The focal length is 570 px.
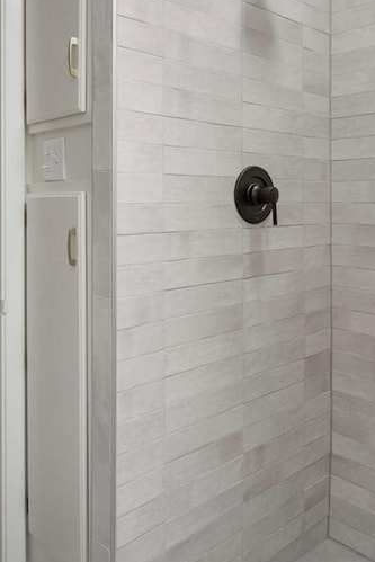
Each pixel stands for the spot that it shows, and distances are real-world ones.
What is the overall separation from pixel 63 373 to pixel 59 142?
644 millimetres

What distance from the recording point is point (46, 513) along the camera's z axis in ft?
5.72

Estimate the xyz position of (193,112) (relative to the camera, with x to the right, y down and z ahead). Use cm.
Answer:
(2, -46, 150)

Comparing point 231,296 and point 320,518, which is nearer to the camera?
point 231,296

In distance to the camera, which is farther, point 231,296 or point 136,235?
point 231,296

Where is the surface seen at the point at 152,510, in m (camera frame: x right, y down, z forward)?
(-0.09, 0.58, 1.53)

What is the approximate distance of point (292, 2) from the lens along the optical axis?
1.80 meters

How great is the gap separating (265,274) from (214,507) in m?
0.69

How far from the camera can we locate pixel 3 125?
1.66 metres

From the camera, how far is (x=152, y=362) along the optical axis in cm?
148

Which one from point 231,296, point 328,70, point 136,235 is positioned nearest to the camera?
point 136,235

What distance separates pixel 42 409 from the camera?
1.73 metres

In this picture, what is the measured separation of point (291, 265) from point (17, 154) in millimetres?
939

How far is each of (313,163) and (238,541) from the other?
48.5 inches

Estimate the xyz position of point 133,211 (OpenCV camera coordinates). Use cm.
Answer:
(-13, -17, 139)

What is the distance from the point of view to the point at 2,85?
5.40 ft

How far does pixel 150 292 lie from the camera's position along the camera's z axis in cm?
145

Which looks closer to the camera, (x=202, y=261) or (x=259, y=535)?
(x=202, y=261)

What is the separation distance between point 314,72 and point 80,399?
4.33ft

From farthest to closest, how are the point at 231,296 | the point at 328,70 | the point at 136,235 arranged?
the point at 328,70
the point at 231,296
the point at 136,235

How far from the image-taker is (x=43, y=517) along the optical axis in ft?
5.79

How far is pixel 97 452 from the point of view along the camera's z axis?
4.93ft

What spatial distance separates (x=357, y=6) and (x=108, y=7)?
1022 mm
